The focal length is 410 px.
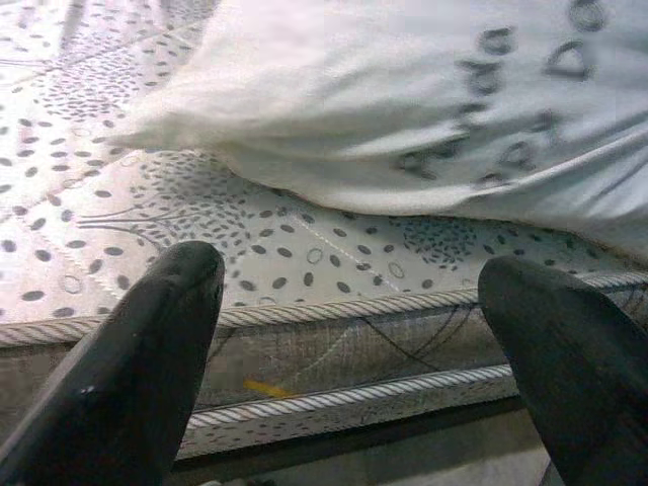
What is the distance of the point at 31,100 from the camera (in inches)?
10.76

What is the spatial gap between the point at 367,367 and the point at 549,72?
0.18 metres

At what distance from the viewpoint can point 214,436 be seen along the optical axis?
29.8 cm

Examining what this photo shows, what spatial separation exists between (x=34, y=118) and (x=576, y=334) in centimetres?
31.6

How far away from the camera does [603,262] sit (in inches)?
10.65

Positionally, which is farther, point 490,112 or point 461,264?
point 461,264

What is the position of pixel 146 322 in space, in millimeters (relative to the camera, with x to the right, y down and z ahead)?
(-29, 13, 65)

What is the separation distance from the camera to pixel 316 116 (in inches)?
8.06

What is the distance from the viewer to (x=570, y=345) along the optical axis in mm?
68

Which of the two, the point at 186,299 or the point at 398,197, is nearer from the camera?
the point at 186,299

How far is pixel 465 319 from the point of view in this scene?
250mm

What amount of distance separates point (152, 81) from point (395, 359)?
26.6cm

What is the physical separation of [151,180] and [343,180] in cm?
11.9

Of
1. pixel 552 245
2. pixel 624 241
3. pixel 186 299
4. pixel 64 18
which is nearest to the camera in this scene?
pixel 186 299

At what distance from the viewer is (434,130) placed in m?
0.20

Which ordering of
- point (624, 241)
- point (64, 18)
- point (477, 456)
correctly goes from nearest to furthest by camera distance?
point (624, 241) → point (64, 18) → point (477, 456)

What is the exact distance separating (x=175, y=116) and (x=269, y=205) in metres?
0.07

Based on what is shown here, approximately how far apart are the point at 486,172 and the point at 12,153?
26.9cm

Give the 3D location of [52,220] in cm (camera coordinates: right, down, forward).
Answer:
(-15.0, -1.2, 22.1)

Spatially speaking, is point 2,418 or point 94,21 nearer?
point 2,418

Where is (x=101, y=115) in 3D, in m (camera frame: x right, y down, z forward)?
(-0.154, -0.085, 0.277)

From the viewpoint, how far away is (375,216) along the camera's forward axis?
27.1cm

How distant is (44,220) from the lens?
0.22 m
